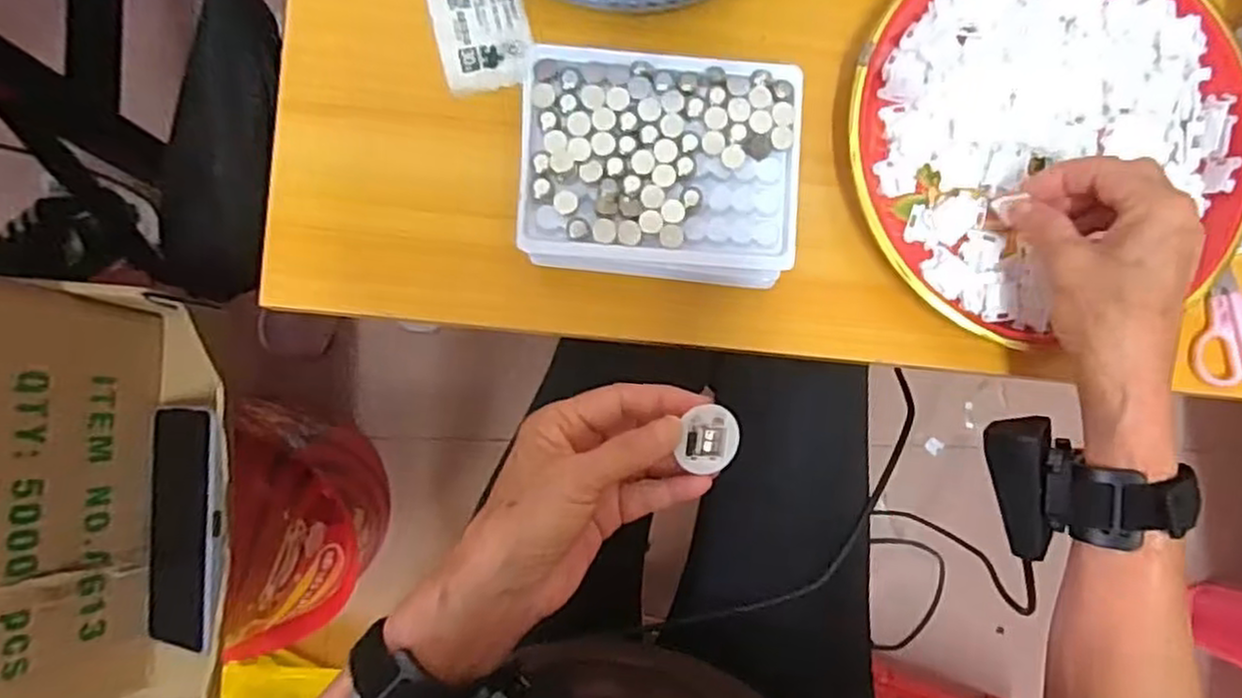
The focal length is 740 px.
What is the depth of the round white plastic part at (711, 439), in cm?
35.0
